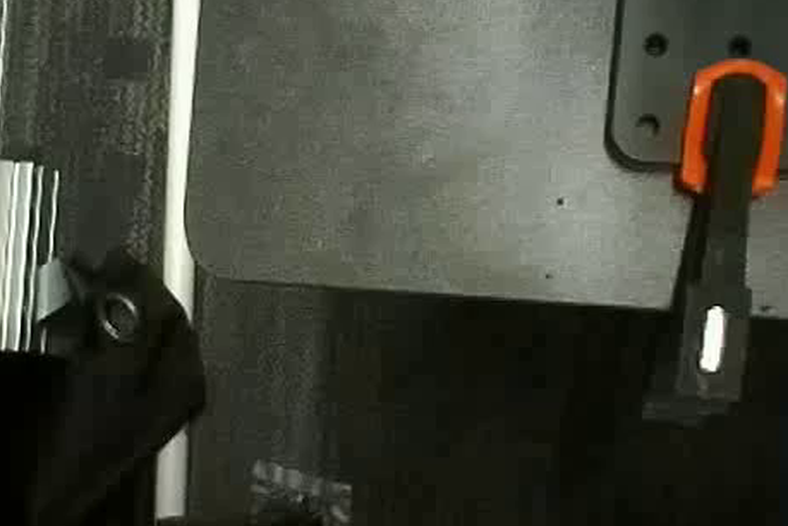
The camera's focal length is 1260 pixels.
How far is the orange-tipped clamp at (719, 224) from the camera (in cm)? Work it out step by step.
Actual span ≈ 13.6 cm
Edge pixels: (691, 414), (744, 61)
Span in the image = √((744 - 691)² + (414 - 61)²) = 357 px
Distance = focal length · actual span / span in the image = 1260 · 13.6 / 357 = 48.0 cm
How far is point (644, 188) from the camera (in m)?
0.507
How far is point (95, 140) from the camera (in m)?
2.250
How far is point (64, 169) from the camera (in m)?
2.264
